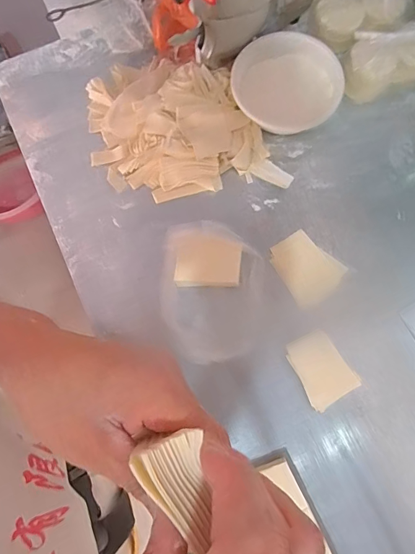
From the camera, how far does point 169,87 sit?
2.346 ft

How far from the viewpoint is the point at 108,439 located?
218mm

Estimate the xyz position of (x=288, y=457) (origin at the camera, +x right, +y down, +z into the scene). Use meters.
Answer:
(0.127, 0.282, 0.613)

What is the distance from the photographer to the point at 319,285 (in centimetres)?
67.1

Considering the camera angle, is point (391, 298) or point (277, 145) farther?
point (277, 145)

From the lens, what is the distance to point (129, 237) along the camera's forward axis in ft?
2.276

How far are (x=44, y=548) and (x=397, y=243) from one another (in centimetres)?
65.6

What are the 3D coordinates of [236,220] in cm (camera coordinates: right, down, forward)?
(5.2, -10.1, 70.8)

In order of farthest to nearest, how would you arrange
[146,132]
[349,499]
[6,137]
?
[6,137], [146,132], [349,499]

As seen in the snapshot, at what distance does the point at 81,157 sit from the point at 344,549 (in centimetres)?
79.5

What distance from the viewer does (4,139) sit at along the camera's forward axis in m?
1.003

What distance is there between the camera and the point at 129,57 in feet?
2.600

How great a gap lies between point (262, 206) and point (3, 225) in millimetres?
1289

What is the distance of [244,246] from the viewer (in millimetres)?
652

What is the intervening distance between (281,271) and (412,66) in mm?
452

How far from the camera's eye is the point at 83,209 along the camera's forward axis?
708 mm

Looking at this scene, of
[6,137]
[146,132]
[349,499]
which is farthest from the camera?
[6,137]

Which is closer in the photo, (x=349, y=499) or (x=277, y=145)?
(x=349, y=499)

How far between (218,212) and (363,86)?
1.196 ft

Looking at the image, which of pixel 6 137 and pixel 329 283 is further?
pixel 6 137

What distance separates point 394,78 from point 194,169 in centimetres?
41.7

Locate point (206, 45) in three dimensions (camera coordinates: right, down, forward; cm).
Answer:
(-0.2, -40.4, 68.4)

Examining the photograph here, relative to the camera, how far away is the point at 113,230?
0.696 m
